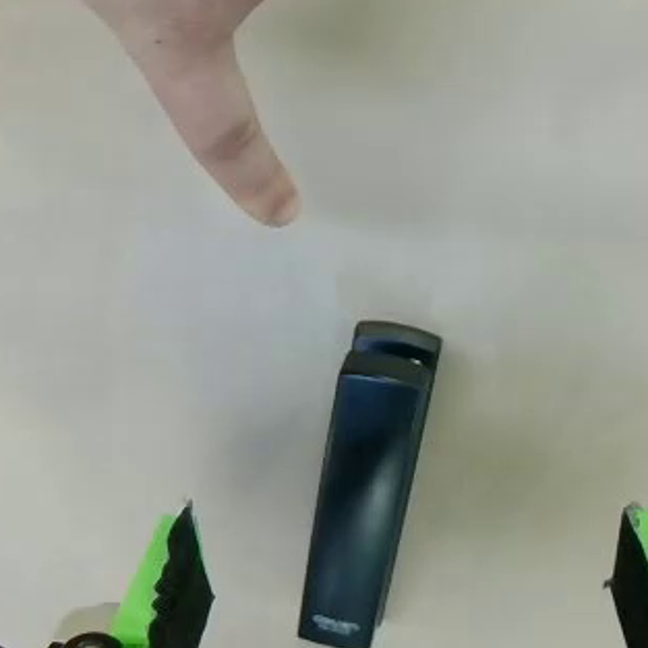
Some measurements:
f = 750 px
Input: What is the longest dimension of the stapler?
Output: 0.121 m.
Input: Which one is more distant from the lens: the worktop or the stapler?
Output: The worktop.
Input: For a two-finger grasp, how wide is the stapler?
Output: 0.029 m.
